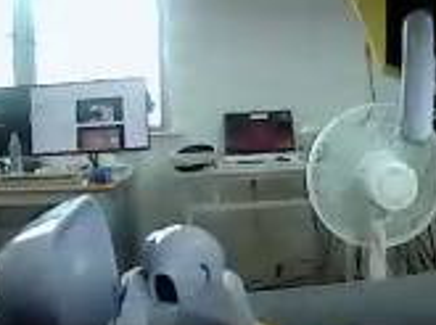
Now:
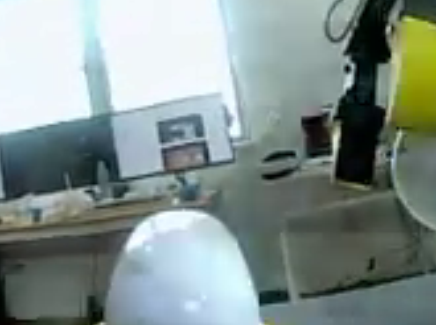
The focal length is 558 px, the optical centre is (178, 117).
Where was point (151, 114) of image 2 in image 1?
[72, 92]
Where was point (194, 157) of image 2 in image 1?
[109, 140]
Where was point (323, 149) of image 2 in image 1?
[242, 149]
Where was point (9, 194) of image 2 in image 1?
out of view
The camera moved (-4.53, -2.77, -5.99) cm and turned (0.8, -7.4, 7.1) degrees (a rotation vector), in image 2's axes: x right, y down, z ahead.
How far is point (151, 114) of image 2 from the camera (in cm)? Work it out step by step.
In image 1: (72, 92)
Lens distortion: small
Corrected for the turn = (72, 92) rotated by (-0.8, 7.4, -7.1) degrees = (143, 109)
Shift in x = 143 - 151 = -8 px, too small to triangulate
Depth by eye ≈ 273.1 cm
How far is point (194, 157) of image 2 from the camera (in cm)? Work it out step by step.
In image 1: (109, 140)
Lens distortion: small
Corrected for the turn = (109, 140) rotated by (-0.8, 7.4, -7.1) degrees = (185, 151)
Shift in x = 185 - 194 = -9 px, too small to triangulate
Depth by eye ≈ 267.0 cm
